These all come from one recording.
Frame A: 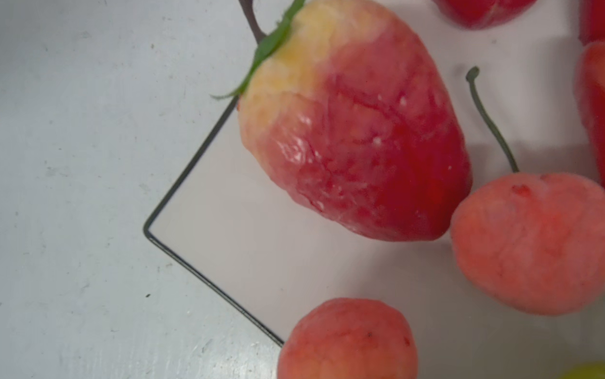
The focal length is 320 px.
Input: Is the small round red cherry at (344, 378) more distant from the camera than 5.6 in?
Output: No.
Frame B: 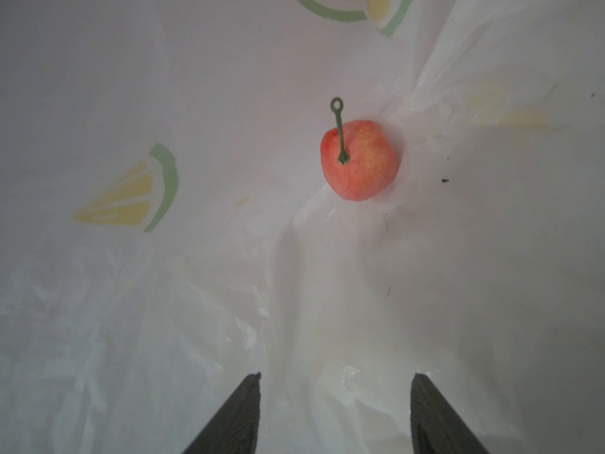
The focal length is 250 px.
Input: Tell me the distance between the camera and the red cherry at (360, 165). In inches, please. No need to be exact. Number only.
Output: 5
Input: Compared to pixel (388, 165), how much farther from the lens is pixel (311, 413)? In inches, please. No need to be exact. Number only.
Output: 1
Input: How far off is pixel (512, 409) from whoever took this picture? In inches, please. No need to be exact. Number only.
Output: 4
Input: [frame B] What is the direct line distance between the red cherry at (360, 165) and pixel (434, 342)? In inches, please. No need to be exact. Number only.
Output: 4
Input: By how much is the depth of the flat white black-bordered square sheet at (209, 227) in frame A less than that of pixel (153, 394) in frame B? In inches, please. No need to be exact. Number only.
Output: 3
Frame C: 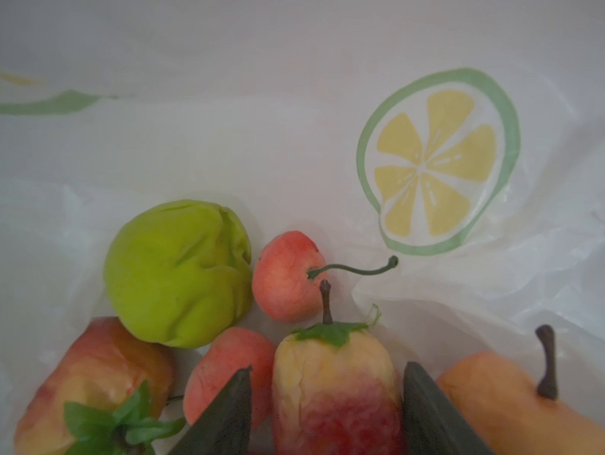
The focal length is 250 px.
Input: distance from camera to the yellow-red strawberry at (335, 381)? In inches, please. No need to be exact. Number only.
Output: 3
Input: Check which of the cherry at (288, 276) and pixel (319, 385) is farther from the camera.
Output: cherry at (288, 276)
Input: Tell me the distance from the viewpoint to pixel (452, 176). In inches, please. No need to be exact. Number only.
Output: 6
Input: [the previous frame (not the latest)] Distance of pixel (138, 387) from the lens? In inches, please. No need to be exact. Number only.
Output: 9
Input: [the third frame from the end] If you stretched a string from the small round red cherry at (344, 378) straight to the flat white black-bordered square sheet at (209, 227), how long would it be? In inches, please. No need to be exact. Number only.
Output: 4
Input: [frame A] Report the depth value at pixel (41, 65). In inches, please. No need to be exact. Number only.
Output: 8
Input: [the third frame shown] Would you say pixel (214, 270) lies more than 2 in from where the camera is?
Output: Yes.
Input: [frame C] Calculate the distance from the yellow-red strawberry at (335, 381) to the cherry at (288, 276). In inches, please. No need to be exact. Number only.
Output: 2
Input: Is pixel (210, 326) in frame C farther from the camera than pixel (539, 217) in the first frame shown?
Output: Yes.
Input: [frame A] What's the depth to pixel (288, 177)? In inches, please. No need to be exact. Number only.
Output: 3
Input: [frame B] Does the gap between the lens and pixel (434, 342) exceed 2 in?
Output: Yes.
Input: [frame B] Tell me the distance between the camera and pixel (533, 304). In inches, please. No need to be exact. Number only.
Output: 4
